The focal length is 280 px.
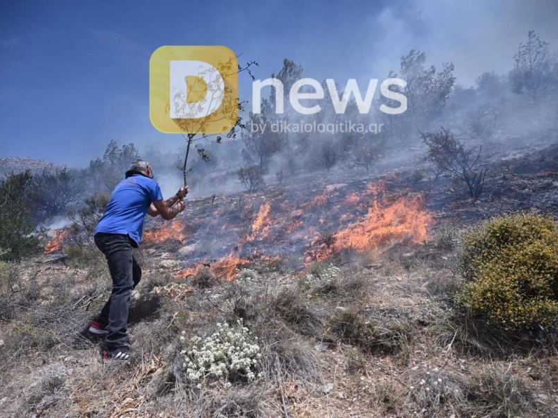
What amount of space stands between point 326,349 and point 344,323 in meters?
0.33

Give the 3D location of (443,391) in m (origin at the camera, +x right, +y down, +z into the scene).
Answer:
(1.20, 1.33, 2.09)

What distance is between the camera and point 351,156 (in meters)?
20.5

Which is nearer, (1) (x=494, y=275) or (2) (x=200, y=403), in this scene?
(2) (x=200, y=403)

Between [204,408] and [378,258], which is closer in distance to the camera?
[204,408]

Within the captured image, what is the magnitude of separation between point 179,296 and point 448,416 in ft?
10.8

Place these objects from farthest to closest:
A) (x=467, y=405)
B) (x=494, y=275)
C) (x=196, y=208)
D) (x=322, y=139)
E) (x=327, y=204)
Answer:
(x=322, y=139) > (x=196, y=208) > (x=327, y=204) > (x=494, y=275) > (x=467, y=405)

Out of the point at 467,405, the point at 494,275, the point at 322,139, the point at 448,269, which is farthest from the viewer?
the point at 322,139

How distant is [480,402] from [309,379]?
1.20 meters

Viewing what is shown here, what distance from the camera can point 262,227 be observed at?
8.63 meters

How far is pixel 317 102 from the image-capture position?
27239 millimetres

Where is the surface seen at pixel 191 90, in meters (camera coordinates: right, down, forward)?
(-1.18, -1.59, 3.68)

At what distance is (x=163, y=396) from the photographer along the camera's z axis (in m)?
2.19

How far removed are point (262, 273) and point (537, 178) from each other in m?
9.08

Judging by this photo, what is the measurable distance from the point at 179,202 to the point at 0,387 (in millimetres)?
2301

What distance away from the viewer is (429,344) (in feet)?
8.72

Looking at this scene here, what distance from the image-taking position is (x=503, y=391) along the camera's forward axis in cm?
192

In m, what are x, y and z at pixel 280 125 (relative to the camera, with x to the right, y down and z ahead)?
(0.09, -7.88, 26.20)

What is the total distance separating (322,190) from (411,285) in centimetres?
917

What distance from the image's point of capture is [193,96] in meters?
3.71

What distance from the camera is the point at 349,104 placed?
91.7 ft

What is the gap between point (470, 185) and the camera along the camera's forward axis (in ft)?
28.1

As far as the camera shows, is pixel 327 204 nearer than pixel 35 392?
No
